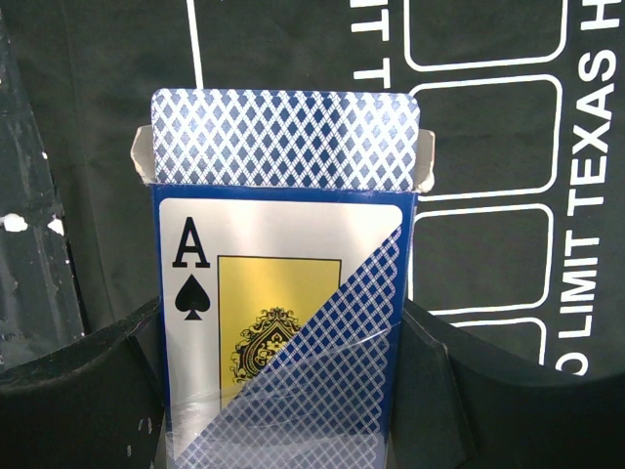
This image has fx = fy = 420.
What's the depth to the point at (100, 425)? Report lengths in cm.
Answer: 8.1
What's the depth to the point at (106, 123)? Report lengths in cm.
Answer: 25.8
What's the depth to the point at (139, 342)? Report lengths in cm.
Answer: 10.0
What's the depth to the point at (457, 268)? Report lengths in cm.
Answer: 28.8
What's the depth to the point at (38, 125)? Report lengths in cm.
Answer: 25.8
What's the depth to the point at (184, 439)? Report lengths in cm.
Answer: 11.7
